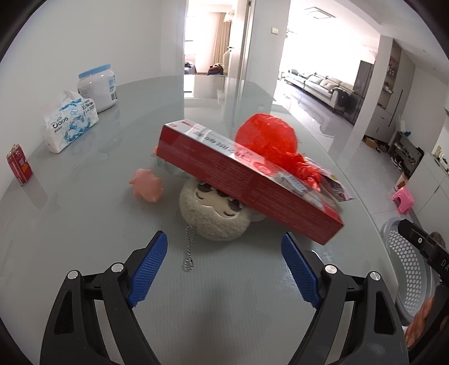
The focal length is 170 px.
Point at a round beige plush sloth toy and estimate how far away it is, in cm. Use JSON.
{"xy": [217, 216], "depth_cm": 15.5}
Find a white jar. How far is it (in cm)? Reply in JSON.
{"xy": [97, 82], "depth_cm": 35.4}
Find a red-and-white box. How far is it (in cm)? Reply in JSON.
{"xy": [204, 154], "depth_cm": 15.5}
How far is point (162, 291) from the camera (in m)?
0.135
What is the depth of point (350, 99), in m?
3.040
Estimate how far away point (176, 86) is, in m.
0.655
